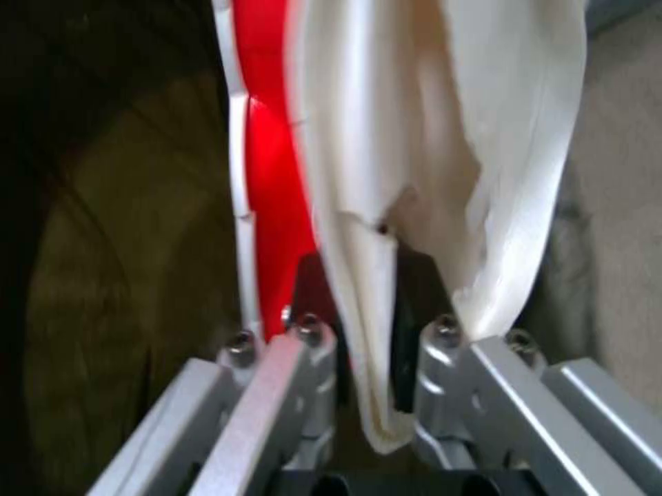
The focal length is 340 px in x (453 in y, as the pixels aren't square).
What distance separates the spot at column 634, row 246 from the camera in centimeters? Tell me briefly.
Approximately 46.3cm.

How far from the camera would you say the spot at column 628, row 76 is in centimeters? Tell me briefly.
About 55.4cm from the camera.

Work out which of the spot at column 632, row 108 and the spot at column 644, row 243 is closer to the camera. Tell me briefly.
It's the spot at column 644, row 243.

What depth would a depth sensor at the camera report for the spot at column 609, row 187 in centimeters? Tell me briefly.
It's 49.9cm away.

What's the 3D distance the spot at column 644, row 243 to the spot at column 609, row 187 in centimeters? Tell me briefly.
Estimated: 7.6cm.

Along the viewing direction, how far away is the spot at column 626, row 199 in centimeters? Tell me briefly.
About 48.8cm from the camera.

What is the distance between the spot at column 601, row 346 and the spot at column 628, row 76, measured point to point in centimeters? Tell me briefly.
roughly 36.7cm

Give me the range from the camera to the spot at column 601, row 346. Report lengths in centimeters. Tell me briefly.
Looks like 42.5cm.

